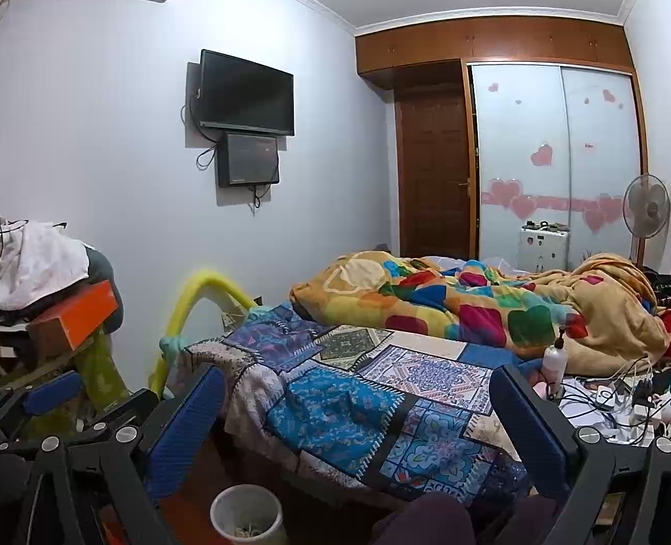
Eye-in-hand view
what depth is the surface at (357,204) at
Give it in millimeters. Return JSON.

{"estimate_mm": 2797}

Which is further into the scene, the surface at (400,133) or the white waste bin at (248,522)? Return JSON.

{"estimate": "surface at (400,133)"}

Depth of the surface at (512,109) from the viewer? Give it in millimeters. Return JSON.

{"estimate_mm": 1976}

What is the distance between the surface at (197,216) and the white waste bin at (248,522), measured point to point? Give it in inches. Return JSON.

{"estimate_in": 52.8}

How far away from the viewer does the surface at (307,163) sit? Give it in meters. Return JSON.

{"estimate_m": 2.137}

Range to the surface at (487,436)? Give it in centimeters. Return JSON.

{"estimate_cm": 46.8}

